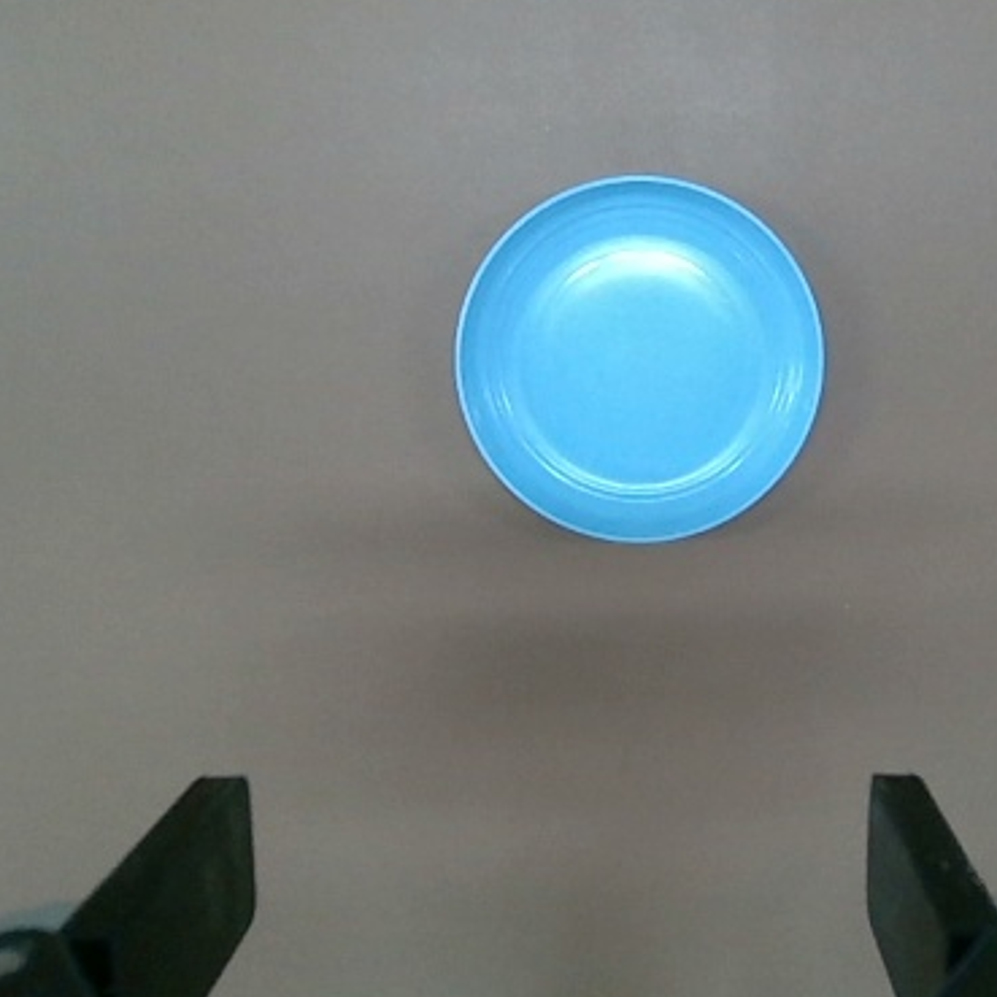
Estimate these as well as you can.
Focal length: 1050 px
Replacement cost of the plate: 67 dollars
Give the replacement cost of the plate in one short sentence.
The replacement cost of the plate is 67 dollars.

How far forward until the jaws are level with the blue plate at column 641, row 358 (metres)? Format: JSON
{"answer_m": 0.422}

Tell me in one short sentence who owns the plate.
I can't tell who owns the plate from the photo.

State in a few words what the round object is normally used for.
Serving or holding food

Operator question: how far should I jog the arm left/right and up/down to center on the blue plate at column 641, row 358 (metres)? Format: JSON Use signs: + is right and up.
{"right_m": 0.016, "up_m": 0.051}

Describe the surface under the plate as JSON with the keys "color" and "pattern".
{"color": "grayish brown", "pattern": "plain"}

